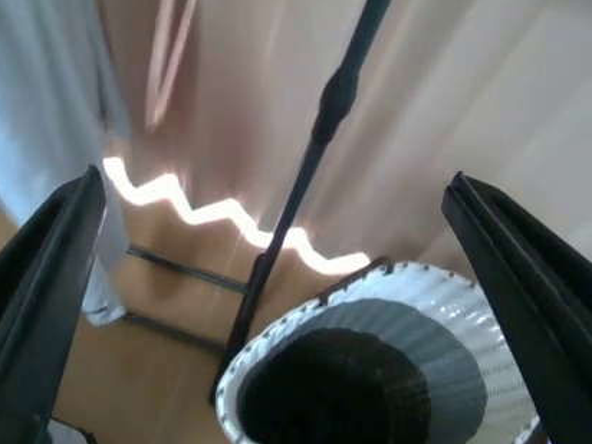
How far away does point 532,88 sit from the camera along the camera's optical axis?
28.07 inches

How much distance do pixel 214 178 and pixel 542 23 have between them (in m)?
0.677

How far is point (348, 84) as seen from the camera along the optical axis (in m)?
0.448

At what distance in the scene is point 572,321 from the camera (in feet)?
0.266

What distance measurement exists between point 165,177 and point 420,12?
692 mm

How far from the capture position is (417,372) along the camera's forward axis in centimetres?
98.9

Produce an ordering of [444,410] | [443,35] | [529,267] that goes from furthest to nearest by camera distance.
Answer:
[444,410] → [443,35] → [529,267]

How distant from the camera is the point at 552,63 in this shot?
2.213ft

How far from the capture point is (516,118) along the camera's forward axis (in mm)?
764

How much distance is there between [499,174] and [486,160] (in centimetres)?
3.9

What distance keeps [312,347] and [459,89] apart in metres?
0.586

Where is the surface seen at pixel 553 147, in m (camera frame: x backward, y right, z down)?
(-0.788, 0.407, -0.119)

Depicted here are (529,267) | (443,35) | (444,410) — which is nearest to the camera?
(529,267)

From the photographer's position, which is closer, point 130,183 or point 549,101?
point 549,101

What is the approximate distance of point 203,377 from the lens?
1.016 metres

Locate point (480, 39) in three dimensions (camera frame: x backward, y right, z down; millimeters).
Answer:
(-654, 247, -246)

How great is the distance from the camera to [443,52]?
2.234 feet

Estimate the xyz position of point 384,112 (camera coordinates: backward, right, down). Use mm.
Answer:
(-801, 146, -183)

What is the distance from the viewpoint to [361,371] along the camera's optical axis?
1.039m

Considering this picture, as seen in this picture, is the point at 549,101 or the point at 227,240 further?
the point at 227,240

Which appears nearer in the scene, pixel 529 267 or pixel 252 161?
pixel 529 267

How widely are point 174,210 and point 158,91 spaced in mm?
377

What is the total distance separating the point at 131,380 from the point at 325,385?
0.414m
